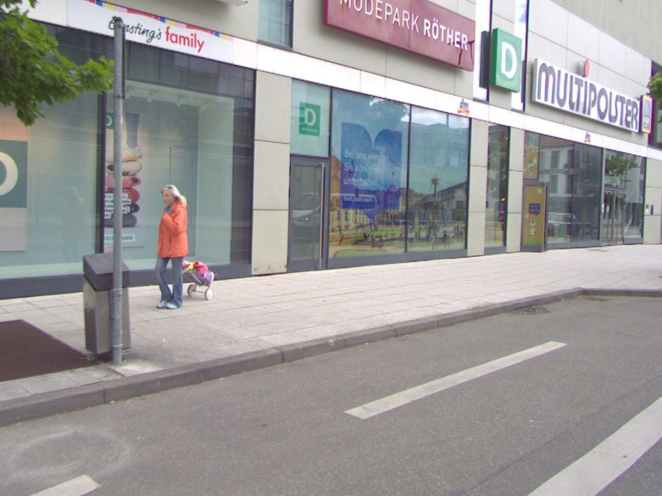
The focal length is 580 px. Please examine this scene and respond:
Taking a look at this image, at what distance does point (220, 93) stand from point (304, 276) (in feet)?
11.6

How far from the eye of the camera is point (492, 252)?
17.4 metres

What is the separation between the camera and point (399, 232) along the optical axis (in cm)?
1403

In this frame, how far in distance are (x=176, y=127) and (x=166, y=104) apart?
0.46 meters

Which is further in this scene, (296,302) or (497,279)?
(497,279)

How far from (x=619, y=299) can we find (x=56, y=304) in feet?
31.4

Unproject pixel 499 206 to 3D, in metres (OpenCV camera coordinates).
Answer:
(4.71, -1.18, 17.48)

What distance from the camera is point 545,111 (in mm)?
19523

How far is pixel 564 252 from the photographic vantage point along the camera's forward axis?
18.7 metres

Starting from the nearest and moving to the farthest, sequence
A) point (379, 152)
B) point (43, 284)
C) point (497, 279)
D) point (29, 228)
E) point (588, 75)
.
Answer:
point (43, 284), point (29, 228), point (497, 279), point (379, 152), point (588, 75)

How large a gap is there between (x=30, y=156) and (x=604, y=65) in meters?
21.4

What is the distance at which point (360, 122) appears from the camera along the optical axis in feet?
41.7

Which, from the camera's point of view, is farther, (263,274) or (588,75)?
(588,75)

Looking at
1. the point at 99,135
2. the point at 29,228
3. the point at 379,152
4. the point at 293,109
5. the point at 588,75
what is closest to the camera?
the point at 29,228

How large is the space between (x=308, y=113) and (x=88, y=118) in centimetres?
432

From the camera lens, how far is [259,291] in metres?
8.92

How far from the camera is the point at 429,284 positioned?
35.7 ft

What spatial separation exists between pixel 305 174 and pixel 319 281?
7.52ft

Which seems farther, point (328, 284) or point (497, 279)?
point (497, 279)

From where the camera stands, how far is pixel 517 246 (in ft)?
61.0

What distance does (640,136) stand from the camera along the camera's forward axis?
1047 inches

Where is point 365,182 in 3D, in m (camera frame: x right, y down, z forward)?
(0.75, -1.40, 13.01)

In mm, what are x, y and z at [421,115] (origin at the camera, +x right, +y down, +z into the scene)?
(2142, -3102, 14433)
